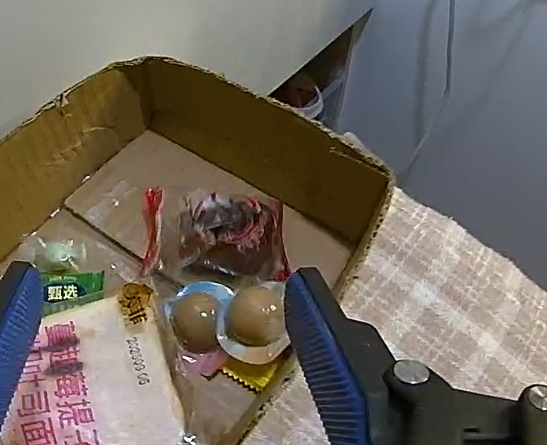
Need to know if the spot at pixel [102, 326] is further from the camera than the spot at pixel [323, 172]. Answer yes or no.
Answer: No.
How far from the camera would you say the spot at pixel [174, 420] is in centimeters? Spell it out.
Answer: Eighteen centimetres.
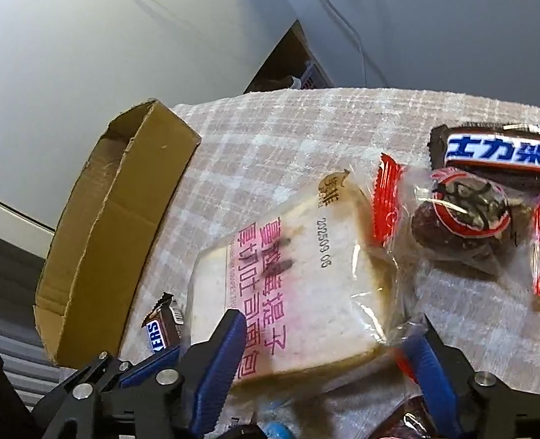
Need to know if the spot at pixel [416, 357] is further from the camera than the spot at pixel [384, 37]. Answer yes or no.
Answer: No.
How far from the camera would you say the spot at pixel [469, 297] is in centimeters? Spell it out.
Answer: Eleven centimetres.
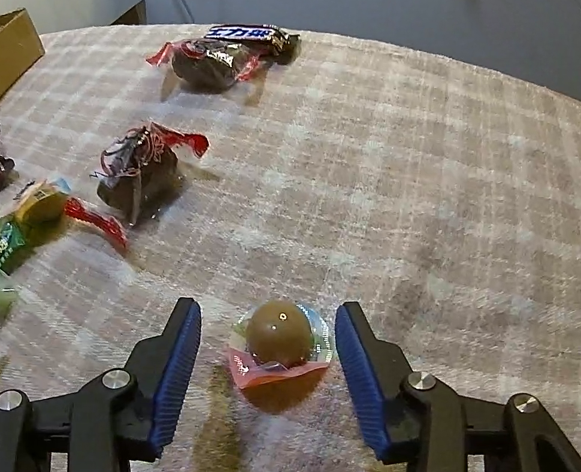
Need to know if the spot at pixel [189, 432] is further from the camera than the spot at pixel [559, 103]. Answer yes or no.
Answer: No.
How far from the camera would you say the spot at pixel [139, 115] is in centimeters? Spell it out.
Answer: Twenty-four centimetres.
